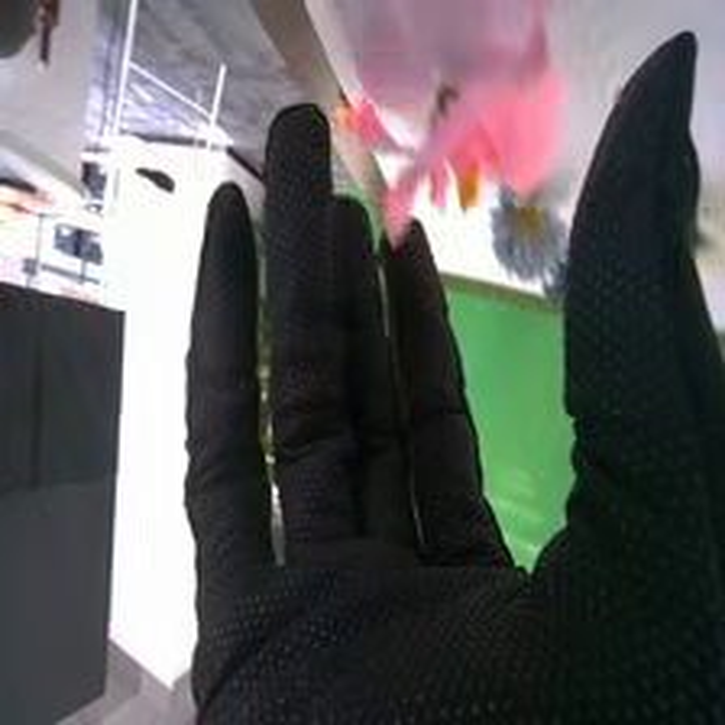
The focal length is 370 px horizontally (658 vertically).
How much distance lies between the spot at pixel (529,182) and the spot at pixel (166,406), point to point, in millimetres? Use a full sentence. The spot at pixel (529,182) and the spot at pixel (166,406) sit about 3040 mm from each other.
What's the 3D distance the spot at pixel (111,354) to the spot at pixel (538,260), in millimetres? Reply in plain English. Straight-line distance, the spot at pixel (111,354) to the spot at pixel (538,260): 686 mm.
Tell me if the spot at pixel (153,493) is beyond 6500 mm from the camera. no
Depth of the spot at pixel (82,668) from the viewer, in millimetres? Use a full sentence. Looking through the camera, the spot at pixel (82,668) is about 588 mm away.
Tell me how far into the scene the spot at pixel (529,182) sits, measured from the camera. Use millimetres. Use a full sentence. The camera depth at the spot at pixel (529,182) is 145 mm.
